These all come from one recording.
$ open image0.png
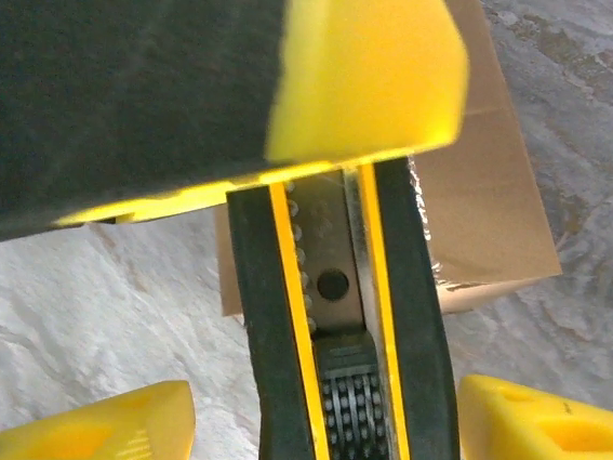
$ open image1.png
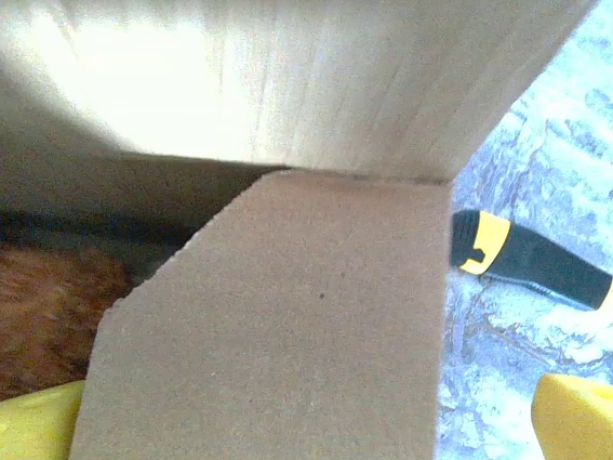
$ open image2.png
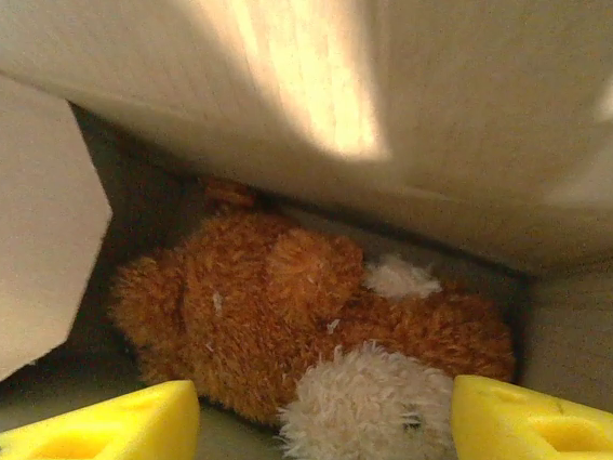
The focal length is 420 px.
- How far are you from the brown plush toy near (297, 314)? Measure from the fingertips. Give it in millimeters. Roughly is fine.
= 76
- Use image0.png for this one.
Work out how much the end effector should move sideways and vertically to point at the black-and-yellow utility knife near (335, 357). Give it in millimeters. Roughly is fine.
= right: 2; up: 22
